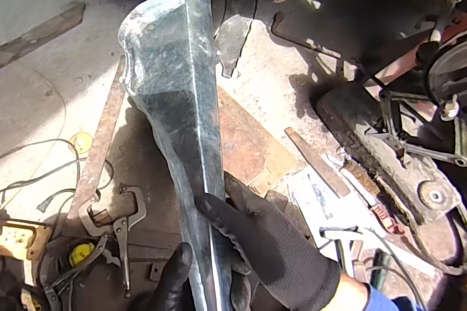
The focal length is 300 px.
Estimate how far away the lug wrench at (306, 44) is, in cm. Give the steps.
Edges: (275, 13), (339, 60)
Real span parallel to the image plane ≈ 28.9 cm
Apparent span = √((339 − 275)² + (60 − 13)²) = 79 px
Distance = focal length × real span / apparent span = 300 × 28.9 / 79 = 109.7 cm
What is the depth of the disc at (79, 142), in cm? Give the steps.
Edges: (69, 140), (92, 140)
Real span parallel to the image plane ≈ 6.7 cm
Apparent span = 92 − 69 = 23 px
Distance = focal length × real span / apparent span = 300 × 6.7 / 23 = 87.4 cm
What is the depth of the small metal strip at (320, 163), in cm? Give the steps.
Edges: (286, 128), (347, 195)
Real span parallel to the image plane ≈ 26.6 cm
Apparent span = √((347 − 286)² + (195 − 128)²) = 91 px
Distance = focal length × real span / apparent span = 300 × 26.6 / 91 = 87.7 cm
